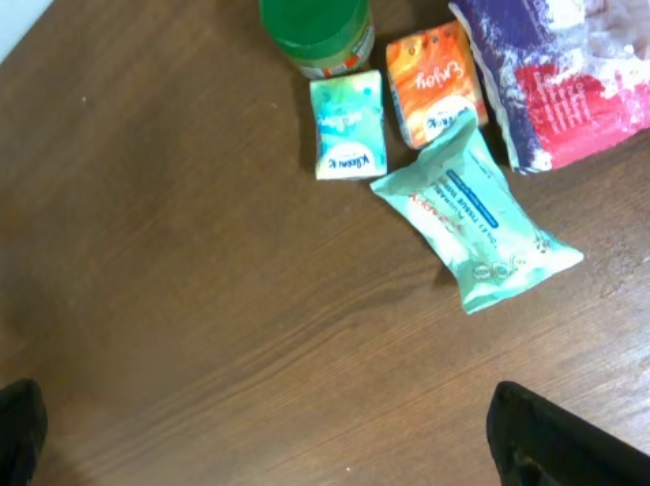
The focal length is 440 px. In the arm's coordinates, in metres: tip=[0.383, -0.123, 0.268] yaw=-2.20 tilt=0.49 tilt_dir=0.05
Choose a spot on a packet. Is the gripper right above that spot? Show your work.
Packet: at (449, 192)
Going straight down, the gripper lands at: (372, 270)
Offset right in the image: about 0.052 m
Offset up in the image: about 0.059 m
Image right, in the arm's axes = (cos(yaw), sin(yaw)) = (cos(-2.20), sin(-2.20)) = (-0.589, -0.808)
Image up, in the arm's axes = (-sin(yaw), cos(yaw)) = (0.808, -0.589)
Move = offset right * image right + offset up * image up = 0.052 * (-0.589, -0.808) + 0.059 * (0.808, -0.589) = (0.017, -0.077) m
Target = tip + move = (0.383, -0.123) + (0.017, -0.077) = (0.400, -0.200) m
Distance to move = sqrt(0.017^2 + (-0.077)^2) = 0.079 m
Lined up (within 0.02 m)? 0.079 >= 0.02, so no
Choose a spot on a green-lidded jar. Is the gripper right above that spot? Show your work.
Green-lidded jar: at (322, 29)
Going straight down, the gripper lands at: (372, 270)
Offset right in the image: about -0.024 m
Offset up in the image: about 0.157 m
Image right, in the arm's axes = (cos(yaw), sin(yaw)) = (cos(-2.20), sin(-2.20)) = (-0.589, -0.808)
Image up, in the arm's axes = (-sin(yaw), cos(yaw)) = (0.808, -0.589)
Move = offset right * image right + offset up * image up = -0.024 * (-0.589, -0.808) + 0.157 * (0.808, -0.589) = (0.141, -0.073) m
Target = tip + move = (0.383, -0.123) + (0.141, -0.073) = (0.524, -0.196) m
Distance to move = sqrt(0.141^2 + (-0.073)^2) = 0.159 m
Lined up (within 0.02 m)? 0.159 >= 0.02, so no
